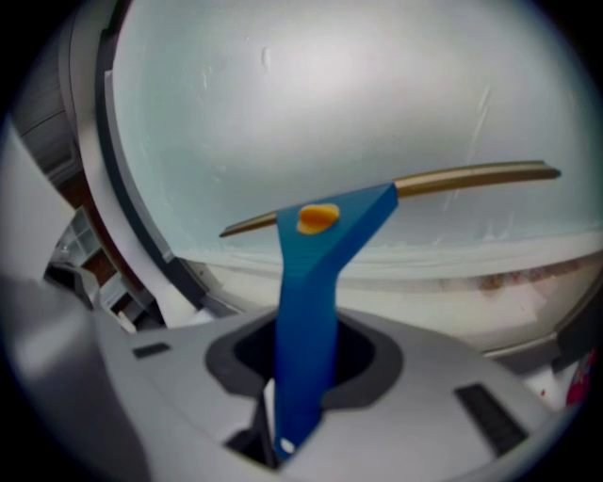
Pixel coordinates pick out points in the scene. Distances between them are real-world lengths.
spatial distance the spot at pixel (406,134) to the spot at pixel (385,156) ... 0.020 m.
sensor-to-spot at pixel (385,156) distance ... 0.078 m.
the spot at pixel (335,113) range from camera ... 0.075 m.
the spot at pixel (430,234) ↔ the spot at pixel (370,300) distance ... 0.445 m.
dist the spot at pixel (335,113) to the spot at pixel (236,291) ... 0.827 m.
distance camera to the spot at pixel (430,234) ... 0.091 m.
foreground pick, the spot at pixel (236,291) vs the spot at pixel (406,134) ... The spot at pixel (406,134).
